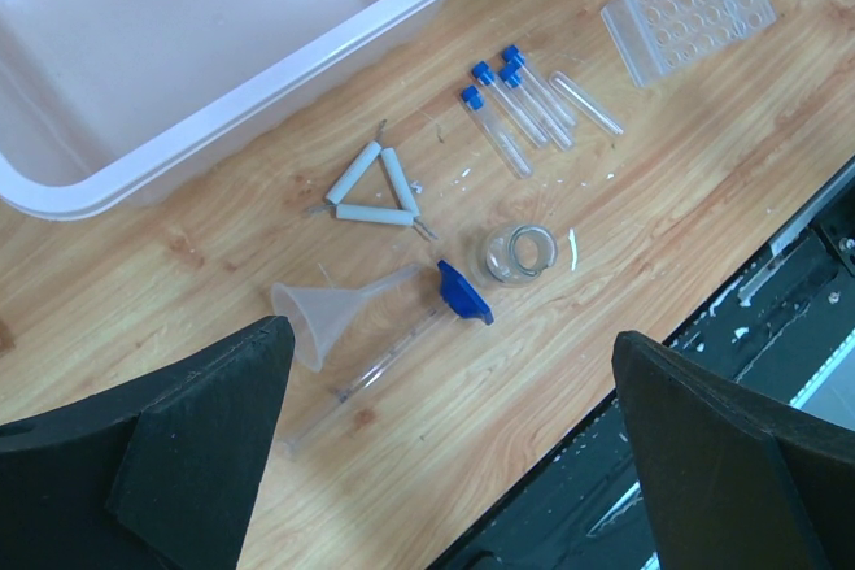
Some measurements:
In which horizontal direction in the image should the gripper be moved to line up with the pale triangle located at (373, 188)?

left

With the pale triangle located at (373, 188) as the goal, is the required motion of the blue-capped vials located at (522, 96) to the left or to the right in the image?

left

Quick check: if the gripper pushes 10 cm straight ahead, do the fingertips go beyond the pale triangle located at (373, 188)?

nope

Taking the pale triangle located at (373, 188) as the starting point, is the blue-capped vials located at (522, 96) up or down in the frame?

up

